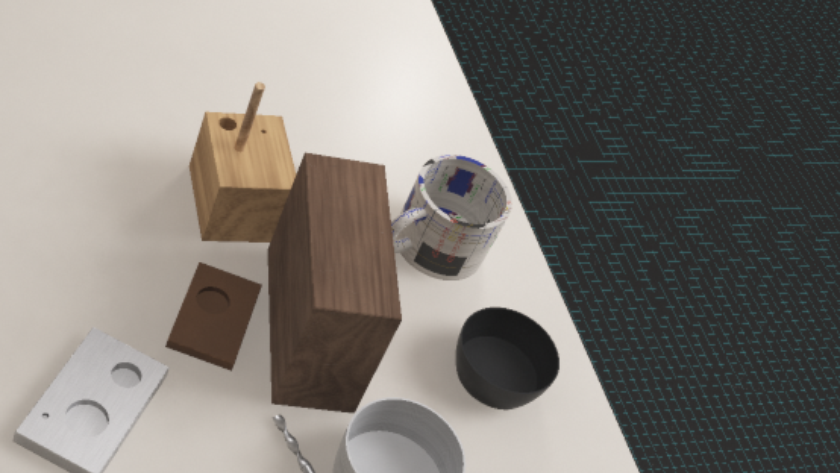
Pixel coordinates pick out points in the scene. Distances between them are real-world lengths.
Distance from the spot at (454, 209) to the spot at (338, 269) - 9.3in
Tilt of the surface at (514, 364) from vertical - 90°
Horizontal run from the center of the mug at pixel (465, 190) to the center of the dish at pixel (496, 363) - 4.9in
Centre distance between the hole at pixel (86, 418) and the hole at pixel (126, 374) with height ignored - 1.7in
